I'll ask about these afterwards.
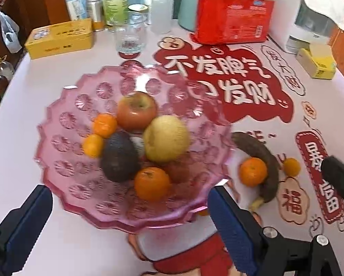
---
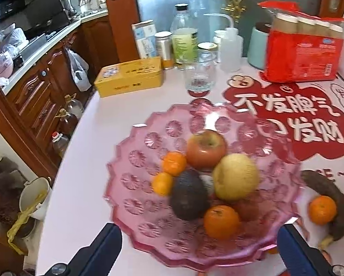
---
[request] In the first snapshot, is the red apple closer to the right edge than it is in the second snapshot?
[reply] No.
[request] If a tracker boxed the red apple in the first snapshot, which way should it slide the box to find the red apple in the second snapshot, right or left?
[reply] Right.
